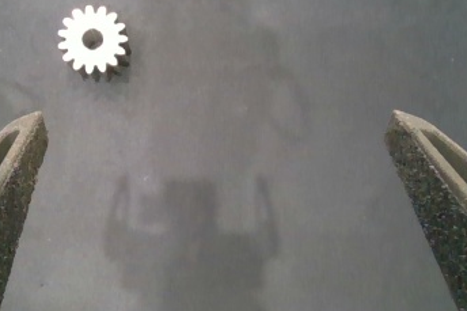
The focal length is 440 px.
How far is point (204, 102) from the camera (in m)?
0.349
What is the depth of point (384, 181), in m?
0.348
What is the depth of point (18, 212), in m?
0.105
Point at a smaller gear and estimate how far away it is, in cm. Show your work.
Pixel: (95, 48)
Edge pixels: (63, 40), (126, 40)
Apparent span = 126 - 63 = 63 px
Real span ≈ 4.6 cm
Depth = focal length × real span / apparent span = 440 × 4.6 / 63 = 32.1 cm
